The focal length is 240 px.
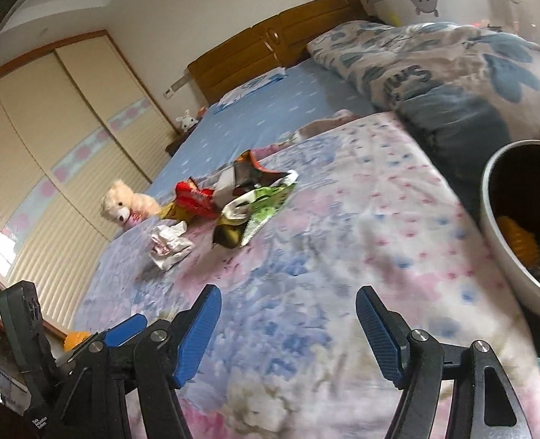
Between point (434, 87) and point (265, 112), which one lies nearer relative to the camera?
point (434, 87)

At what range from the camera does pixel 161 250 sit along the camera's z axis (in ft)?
1.039

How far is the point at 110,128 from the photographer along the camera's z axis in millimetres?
1627

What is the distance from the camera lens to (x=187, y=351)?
69 millimetres

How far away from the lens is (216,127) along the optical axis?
1.362 meters

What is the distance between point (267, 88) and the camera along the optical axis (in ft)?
4.940

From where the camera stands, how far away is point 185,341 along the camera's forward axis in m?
0.071

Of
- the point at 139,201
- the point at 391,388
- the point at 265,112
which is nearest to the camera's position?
the point at 391,388

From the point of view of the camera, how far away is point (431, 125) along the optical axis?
0.276 m

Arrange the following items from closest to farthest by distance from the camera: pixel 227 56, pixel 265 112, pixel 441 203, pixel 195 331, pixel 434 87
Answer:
pixel 195 331
pixel 441 203
pixel 434 87
pixel 265 112
pixel 227 56

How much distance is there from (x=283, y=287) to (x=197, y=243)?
18.8 centimetres

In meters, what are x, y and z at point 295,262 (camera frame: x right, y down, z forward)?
(0.024, 0.042, 0.222)

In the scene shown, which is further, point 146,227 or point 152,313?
point 146,227

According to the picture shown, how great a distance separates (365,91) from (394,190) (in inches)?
19.39

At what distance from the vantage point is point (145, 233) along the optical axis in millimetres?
516

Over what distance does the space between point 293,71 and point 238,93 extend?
1.603 ft

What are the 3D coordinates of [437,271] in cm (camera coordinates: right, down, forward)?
(12.3, 3.7, 13.9)

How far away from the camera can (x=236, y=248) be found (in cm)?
28.7

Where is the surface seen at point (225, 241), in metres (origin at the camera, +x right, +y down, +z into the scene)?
(-0.048, 0.024, 0.248)

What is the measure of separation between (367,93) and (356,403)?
2.205ft

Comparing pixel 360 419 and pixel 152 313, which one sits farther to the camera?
pixel 152 313

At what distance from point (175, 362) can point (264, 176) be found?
25.0cm

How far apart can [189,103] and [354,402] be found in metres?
2.692
